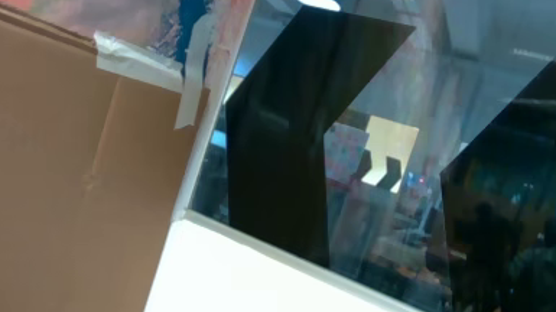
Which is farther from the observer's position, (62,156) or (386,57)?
(386,57)

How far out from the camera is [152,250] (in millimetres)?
842

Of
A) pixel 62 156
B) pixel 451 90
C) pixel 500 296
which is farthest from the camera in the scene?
pixel 451 90

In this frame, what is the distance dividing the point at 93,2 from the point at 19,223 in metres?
0.29

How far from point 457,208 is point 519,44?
0.26 metres

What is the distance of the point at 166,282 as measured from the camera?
880 millimetres

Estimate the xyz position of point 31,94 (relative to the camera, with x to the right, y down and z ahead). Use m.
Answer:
(-0.286, -0.070, 0.546)

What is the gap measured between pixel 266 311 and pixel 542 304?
42.6 centimetres

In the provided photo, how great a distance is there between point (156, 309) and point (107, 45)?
50.6cm

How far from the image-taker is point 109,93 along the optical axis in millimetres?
650

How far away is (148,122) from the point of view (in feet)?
2.40

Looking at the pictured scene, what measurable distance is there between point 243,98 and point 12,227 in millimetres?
448

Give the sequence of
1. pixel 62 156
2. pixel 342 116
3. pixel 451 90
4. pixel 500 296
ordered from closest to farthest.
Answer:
pixel 62 156 → pixel 500 296 → pixel 451 90 → pixel 342 116

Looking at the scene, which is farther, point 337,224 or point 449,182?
point 337,224

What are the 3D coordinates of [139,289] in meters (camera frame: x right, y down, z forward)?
(-0.251, 0.243, 0.840)

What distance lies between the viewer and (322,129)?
0.81 metres

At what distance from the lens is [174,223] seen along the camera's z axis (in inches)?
34.50

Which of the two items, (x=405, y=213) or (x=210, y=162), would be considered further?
(x=210, y=162)

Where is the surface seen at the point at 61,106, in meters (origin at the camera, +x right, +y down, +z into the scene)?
(-0.269, -0.061, 0.588)

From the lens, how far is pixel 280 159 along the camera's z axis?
837 mm

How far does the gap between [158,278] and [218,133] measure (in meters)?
0.30

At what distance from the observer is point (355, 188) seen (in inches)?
30.58

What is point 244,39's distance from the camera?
0.89 metres
